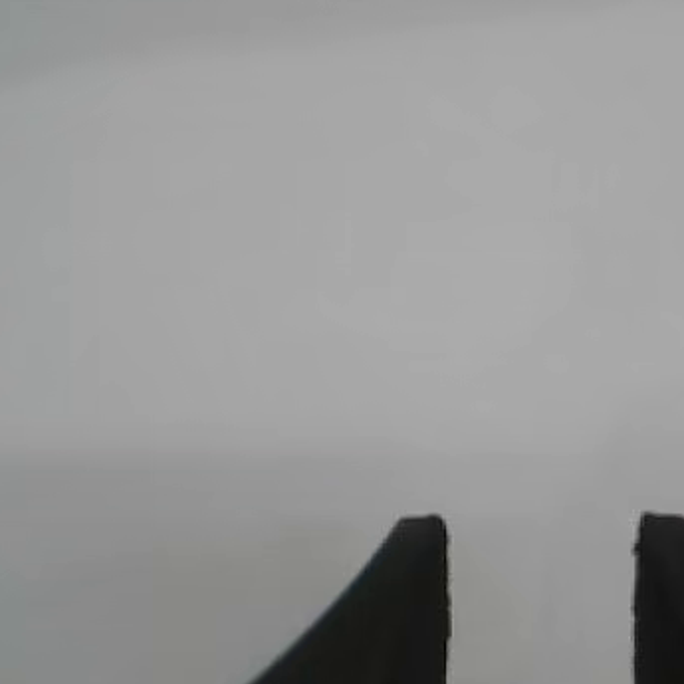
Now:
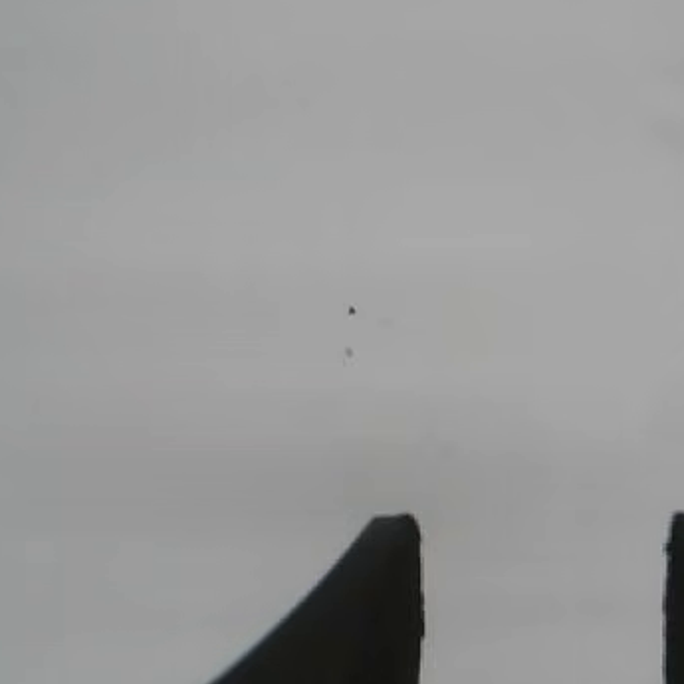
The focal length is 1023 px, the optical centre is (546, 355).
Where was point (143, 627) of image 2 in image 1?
out of view
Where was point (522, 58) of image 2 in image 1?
[519, 579]
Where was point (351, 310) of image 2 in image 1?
out of view
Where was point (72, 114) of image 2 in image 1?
out of view
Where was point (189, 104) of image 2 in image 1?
out of view
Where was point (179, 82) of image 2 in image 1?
out of view
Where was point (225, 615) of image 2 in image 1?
out of view
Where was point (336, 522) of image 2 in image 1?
out of view
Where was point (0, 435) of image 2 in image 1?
out of view
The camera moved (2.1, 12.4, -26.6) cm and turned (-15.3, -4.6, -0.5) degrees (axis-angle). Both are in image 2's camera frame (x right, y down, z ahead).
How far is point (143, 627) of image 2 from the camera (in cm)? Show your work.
In image 1: out of view, so can't triangulate
Depth ≈ 33.6 cm
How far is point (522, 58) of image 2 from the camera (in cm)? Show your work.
In image 1: (519, 579)
Lens distortion: small
With the camera's turn undone = (519, 579) rotated by (15.3, 4.6, 0.5) degrees = (601, 302)
Parallax in y = 302 - 58 = 244 px
Pixels from centre = 302 - 355 = -53 px
Depth = (focal length × move down - pixels from centre × move ahead) / parallax = (1023 × 12.4 - (-53) × (-26.6)) / 244 = (12685.2 - 1409.8) / 244 = 11275.4 / 244 = 46.2 cm
